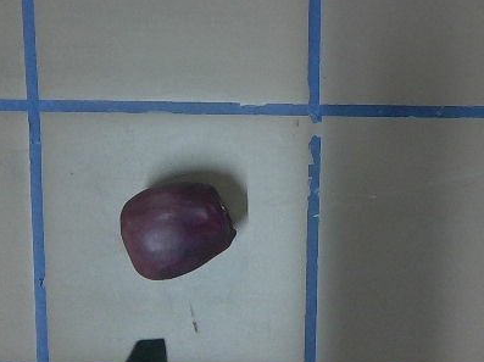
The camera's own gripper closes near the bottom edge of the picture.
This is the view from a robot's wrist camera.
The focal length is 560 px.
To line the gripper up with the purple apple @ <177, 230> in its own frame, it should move 0.102 meters left and 0.038 meters down.
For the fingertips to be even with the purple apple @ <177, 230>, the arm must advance 0.275 meters.
